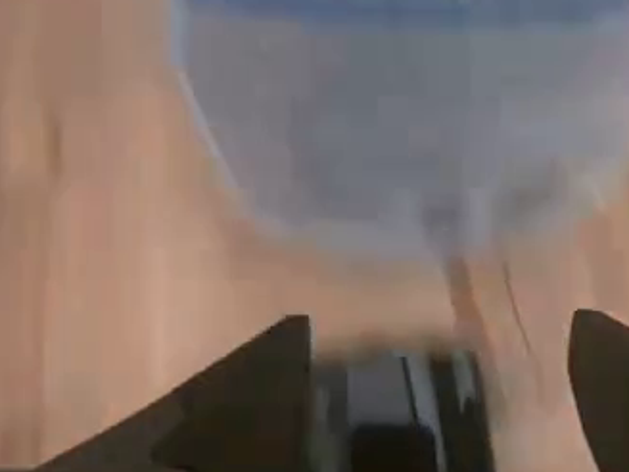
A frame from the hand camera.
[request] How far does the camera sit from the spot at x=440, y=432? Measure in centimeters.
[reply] About 16.9 cm
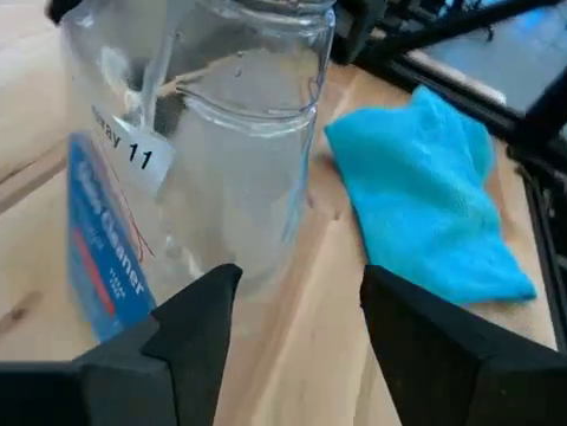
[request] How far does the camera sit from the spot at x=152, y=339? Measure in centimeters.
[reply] About 6.2 cm
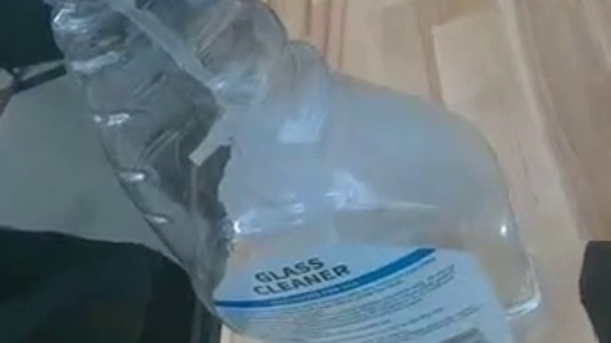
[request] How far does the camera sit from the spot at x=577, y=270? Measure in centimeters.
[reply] About 25.9 cm
